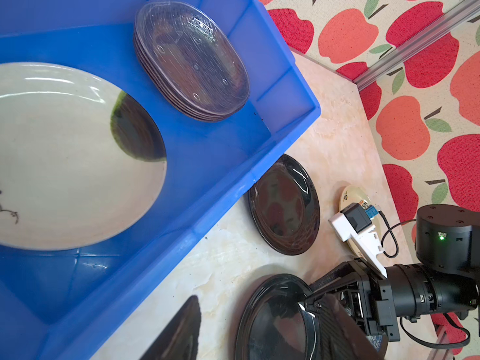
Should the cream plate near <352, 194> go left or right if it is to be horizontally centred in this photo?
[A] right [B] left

B

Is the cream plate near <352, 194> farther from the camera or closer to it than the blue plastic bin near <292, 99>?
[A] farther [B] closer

A

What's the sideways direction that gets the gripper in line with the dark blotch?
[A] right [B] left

B

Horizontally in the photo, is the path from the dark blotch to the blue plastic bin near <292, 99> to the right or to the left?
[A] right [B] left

A

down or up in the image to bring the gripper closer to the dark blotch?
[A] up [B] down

A

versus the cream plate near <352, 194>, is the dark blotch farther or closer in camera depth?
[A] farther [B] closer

B

